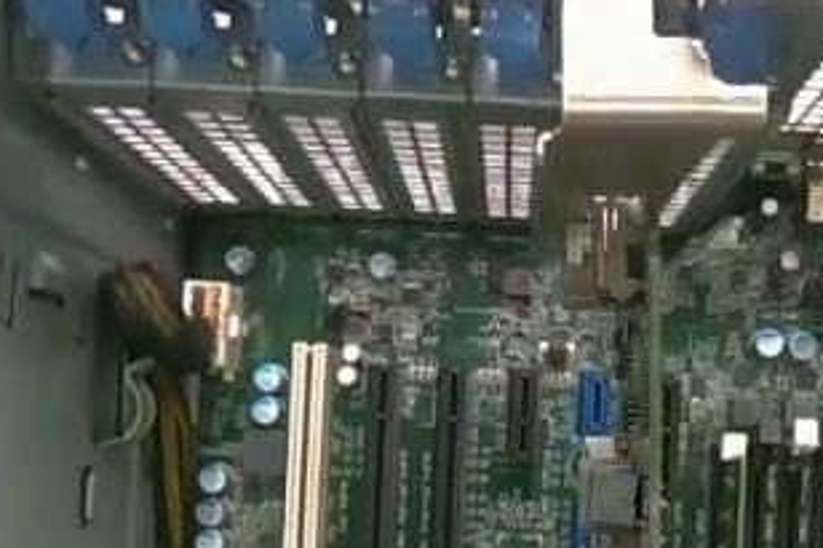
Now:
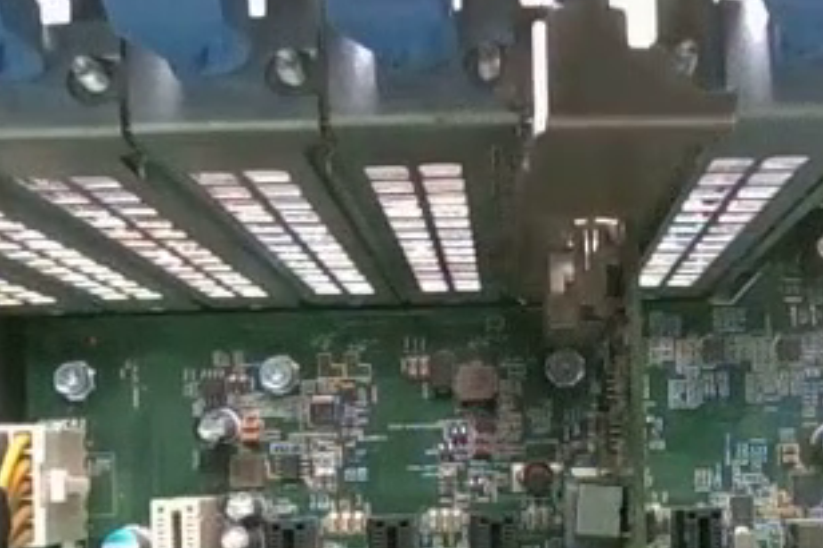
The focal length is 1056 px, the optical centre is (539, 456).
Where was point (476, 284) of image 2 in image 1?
[526, 213]
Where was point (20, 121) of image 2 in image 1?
[305, 84]
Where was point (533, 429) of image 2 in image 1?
[555, 318]
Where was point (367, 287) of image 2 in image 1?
[452, 209]
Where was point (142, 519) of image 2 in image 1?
[283, 358]
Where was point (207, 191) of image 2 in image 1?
[386, 131]
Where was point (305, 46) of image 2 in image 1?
[463, 56]
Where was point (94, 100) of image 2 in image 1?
[346, 76]
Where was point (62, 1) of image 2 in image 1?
[337, 22]
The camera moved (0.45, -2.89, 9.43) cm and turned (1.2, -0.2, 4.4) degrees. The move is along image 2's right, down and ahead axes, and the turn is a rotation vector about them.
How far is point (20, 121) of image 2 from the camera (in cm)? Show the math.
In image 1: (305, 84)
Lens distortion: small
With the camera's turn undone = (305, 84) rotated by (-1.2, 0.2, -4.4) degrees = (284, 128)
Parallax in x = 284 - 20 = 264 px
Pixels from centre = 284 - 539 = -255 px
Depth = (focal length * move right - pixels from centre * move ahead) / parallax = (1056 * 0.45 - (-255) * 9.43) / 264 = (475.2 - (-2404.65)) / 264 = 2879.85 / 264 = 10.9 cm
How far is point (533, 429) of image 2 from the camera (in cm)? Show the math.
In image 1: (555, 318)
Lens distortion: small
With the camera's turn undone = (555, 318) rotated by (-1.2, 0.2, -4.4) degrees = (549, 339)
Parallax in y = 339 - 429 = -90 px
Pixels from centre = 339 - 456 = -117 px
Depth = (focal length * move down - pixels from centre * move ahead) / parallax = (1056 * (-2.89) - (-117) * 9.43) / (-90) = (-3051.84 - (-1103.31)) / (-90) = -1948.53 / (-90) = 21.7 cm
